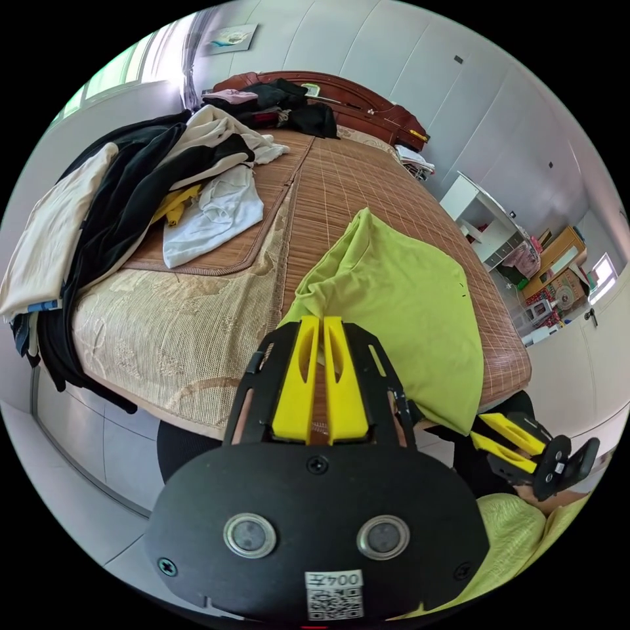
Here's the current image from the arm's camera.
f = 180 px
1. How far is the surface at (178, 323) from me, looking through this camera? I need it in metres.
Around 0.161 metres.
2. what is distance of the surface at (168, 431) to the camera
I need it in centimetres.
Around 13.6 centimetres.
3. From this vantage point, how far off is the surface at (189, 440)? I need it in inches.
Around 5.4 inches.
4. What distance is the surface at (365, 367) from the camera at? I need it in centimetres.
Around 8.5 centimetres.
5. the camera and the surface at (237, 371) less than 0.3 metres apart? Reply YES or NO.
YES.
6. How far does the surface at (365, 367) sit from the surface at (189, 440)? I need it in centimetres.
Around 18.9 centimetres.
